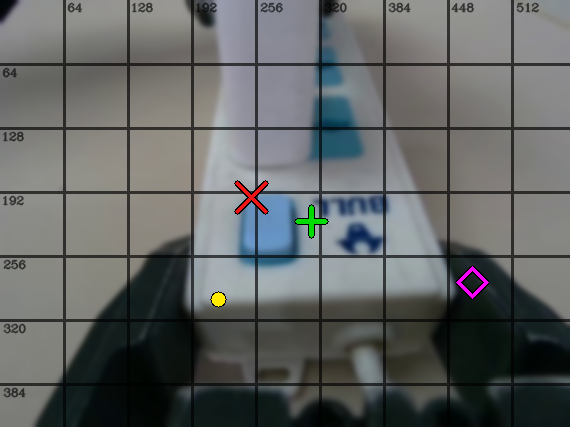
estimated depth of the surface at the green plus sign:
8.0 cm
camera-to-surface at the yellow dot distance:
6.7 cm
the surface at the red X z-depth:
8.2 cm
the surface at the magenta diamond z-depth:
6.7 cm
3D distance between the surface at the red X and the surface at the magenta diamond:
4.9 cm
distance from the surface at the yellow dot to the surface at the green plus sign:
2.7 cm
